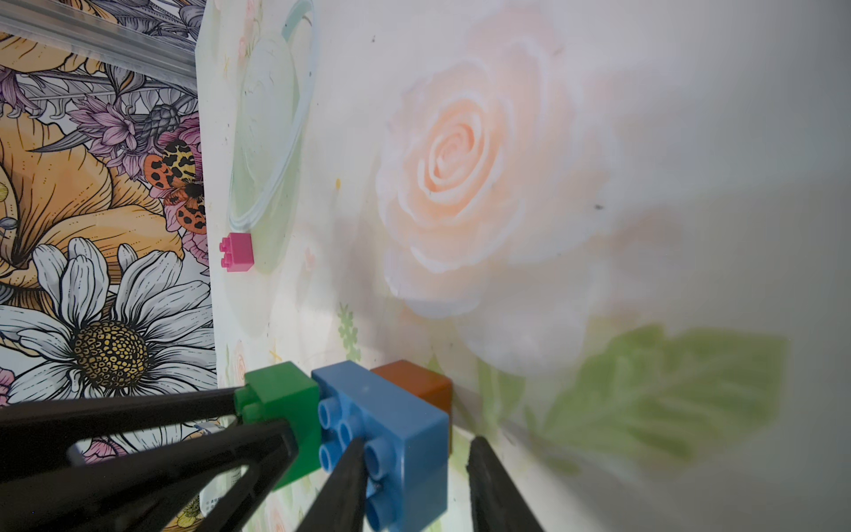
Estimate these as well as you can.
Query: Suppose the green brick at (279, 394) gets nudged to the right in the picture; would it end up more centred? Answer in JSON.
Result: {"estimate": "yes"}
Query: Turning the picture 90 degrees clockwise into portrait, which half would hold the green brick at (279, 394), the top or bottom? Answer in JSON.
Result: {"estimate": "top"}
